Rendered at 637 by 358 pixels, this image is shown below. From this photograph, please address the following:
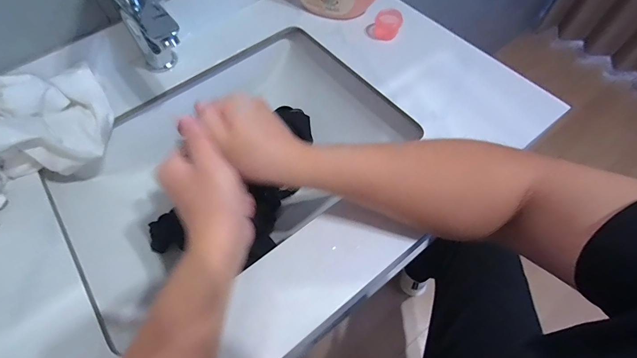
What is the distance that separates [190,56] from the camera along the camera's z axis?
518 mm

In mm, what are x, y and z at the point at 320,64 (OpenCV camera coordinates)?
(2, -193, 539)

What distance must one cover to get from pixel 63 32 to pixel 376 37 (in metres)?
0.459

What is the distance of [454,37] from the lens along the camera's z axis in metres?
0.514

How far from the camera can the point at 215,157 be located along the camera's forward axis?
0.277m

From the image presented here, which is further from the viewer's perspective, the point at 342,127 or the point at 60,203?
the point at 342,127

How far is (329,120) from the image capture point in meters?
0.573

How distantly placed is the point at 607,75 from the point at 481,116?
169.4 centimetres

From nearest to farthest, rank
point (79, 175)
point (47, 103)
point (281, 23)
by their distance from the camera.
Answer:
point (47, 103) < point (79, 175) < point (281, 23)

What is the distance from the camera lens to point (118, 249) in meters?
0.487

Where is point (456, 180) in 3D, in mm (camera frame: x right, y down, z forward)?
(131, 2, 309)

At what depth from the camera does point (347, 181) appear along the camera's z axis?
30.3 centimetres

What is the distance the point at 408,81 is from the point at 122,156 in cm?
47.5

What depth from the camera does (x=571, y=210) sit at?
0.880ft

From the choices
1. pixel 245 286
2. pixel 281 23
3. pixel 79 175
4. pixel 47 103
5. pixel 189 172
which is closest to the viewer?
pixel 189 172

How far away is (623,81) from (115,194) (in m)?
2.118

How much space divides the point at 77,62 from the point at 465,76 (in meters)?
0.567

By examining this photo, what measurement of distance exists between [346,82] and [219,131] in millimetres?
281

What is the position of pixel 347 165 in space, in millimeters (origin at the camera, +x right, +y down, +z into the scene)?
(26, -13, 301)

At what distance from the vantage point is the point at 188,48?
518 millimetres

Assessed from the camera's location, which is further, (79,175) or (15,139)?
(79,175)

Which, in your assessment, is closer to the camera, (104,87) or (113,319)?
(113,319)

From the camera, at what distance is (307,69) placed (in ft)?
1.852
